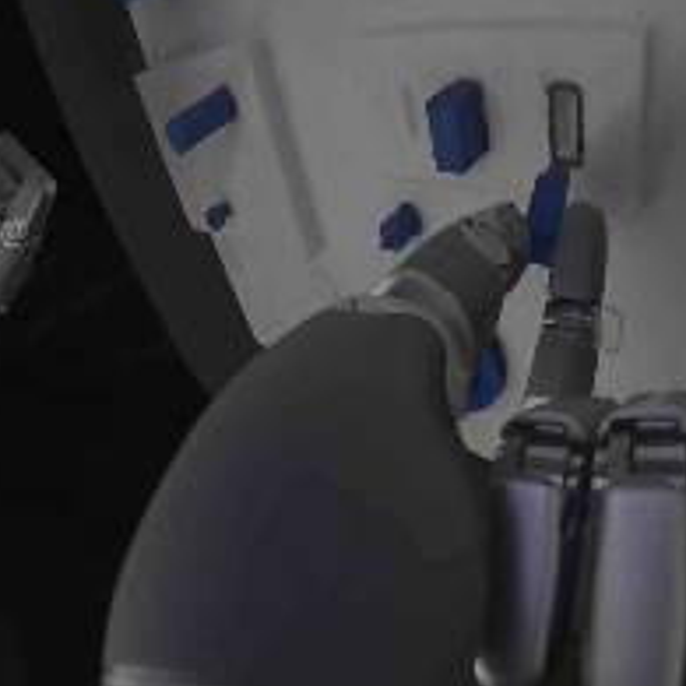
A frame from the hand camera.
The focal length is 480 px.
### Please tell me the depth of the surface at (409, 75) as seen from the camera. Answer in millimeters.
The depth is 167 mm.

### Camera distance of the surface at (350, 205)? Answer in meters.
Its depth is about 0.247 m.

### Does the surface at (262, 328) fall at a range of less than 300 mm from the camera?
no

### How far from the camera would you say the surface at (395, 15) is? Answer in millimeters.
Around 165 mm.

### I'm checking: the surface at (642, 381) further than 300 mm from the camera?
no

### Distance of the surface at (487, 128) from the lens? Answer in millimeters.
Roughly 156 mm from the viewpoint.

